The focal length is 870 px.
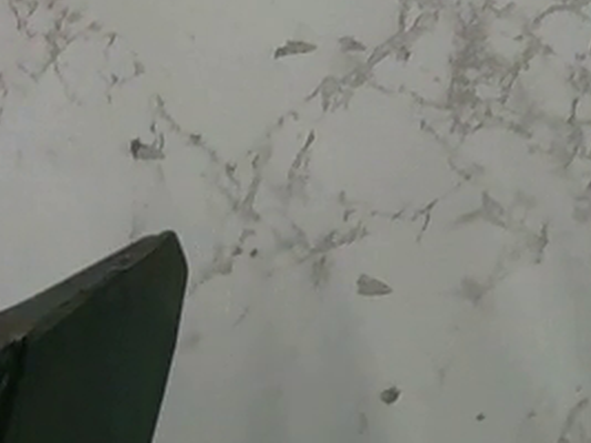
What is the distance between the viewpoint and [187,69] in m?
0.304

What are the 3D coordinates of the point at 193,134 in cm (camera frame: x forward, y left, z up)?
(29.4, 3.3, 2.9)

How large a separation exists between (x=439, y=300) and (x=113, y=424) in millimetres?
160

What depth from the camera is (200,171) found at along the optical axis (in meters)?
0.288

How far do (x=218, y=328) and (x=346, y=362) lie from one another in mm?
39

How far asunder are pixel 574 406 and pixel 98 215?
15.7cm

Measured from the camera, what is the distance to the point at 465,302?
269mm

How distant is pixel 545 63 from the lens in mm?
304

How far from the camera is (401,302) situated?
0.885ft

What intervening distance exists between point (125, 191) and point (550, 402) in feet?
0.481

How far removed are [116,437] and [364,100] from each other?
0.192 m

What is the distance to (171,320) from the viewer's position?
15.1cm

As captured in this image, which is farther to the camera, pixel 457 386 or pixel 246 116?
pixel 246 116

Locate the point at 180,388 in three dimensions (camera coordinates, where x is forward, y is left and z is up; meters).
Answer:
(0.261, 0.032, -0.047)

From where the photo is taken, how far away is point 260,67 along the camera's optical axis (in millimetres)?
304

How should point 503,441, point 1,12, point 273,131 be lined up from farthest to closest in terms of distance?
point 1,12 > point 273,131 > point 503,441

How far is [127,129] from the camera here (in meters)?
0.295

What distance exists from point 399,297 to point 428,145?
0.055 metres

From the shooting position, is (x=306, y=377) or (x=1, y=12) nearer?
(x=306, y=377)

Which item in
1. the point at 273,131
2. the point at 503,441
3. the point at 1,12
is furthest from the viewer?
the point at 1,12

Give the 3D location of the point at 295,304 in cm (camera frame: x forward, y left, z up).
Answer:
(27.0, -0.1, -2.5)

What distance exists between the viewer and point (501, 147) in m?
0.290
